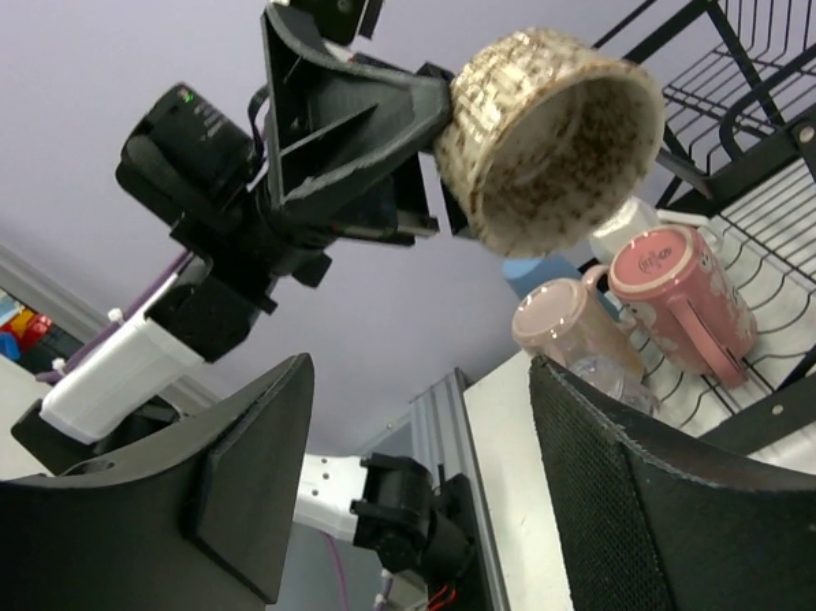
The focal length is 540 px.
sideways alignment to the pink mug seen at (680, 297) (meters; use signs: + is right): +0.205
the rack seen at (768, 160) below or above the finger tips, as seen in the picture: above
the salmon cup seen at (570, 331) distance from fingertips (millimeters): 360
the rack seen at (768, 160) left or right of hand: right
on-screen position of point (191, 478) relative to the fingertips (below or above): below
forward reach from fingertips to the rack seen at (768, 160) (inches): 6.6
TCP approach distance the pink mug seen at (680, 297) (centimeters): 18.8
